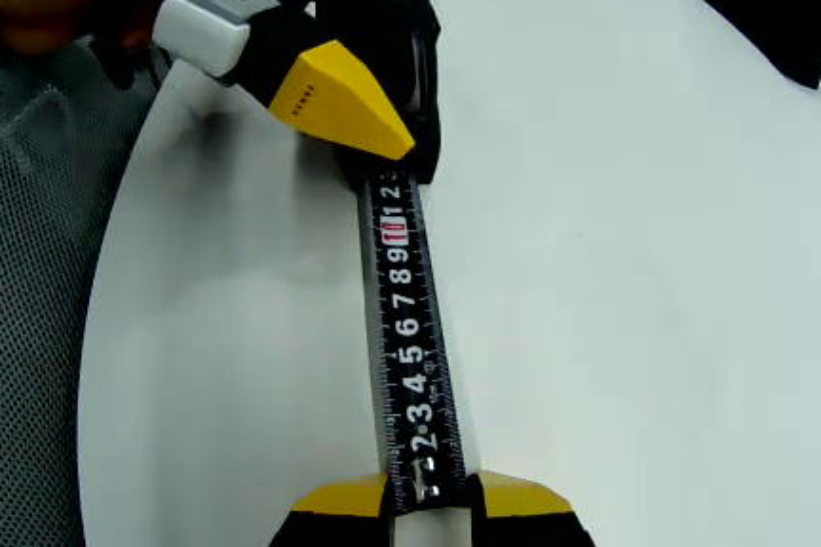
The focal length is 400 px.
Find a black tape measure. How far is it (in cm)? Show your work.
Pixel: (415, 403)
Edge pixels: (371, 346), (441, 335)
Size in pixels = √((441 − 371)² + (346 − 335)²) = 71 px
True size ≈ 2.3 cm
Depth = focal length × true size / size in pixels = 400 × 2.3 / 71 = 13.0 cm
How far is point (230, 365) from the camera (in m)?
0.14
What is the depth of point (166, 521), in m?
0.12
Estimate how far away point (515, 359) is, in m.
0.14
